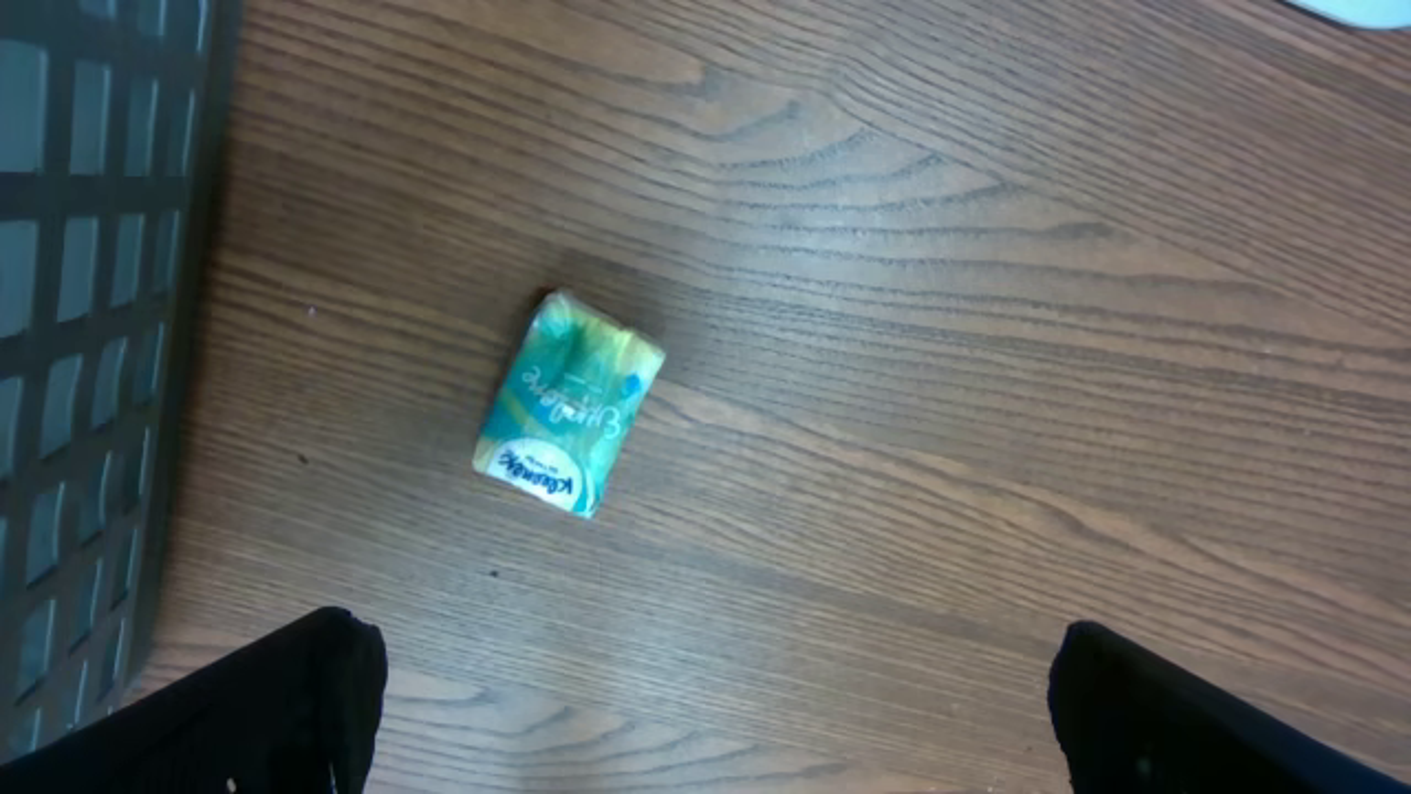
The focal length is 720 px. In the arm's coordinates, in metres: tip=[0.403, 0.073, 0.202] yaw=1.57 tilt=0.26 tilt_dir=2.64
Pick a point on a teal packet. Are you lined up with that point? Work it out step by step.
Teal packet: at (585, 367)
Where the gripper would land: (646, 380)
Error right in the image ≈ -0.022 m
Error up in the image ≈ 0.005 m
Image right, in the arm's axes = (cos(yaw), sin(yaw)) = (cos(1.57), sin(1.57)) = (0.001, 1.000)
Image up, in the arm's axes = (-sin(yaw), cos(yaw)) = (-1.000, 0.001)
Move = error right · image right + error up · image up = -0.022 · (0.001, 1.000) + 0.005 · (-1.000, 0.001) = (-0.005, -0.022) m
Goal = tip + move = (0.403, 0.073) + (-0.005, -0.022) = (0.398, 0.051) m
Distance to move = √((-0.005)² + (-0.022)²) = 0.023 m
Lined up (within 0.02 m)? 0.023 ≥ 0.02, so no
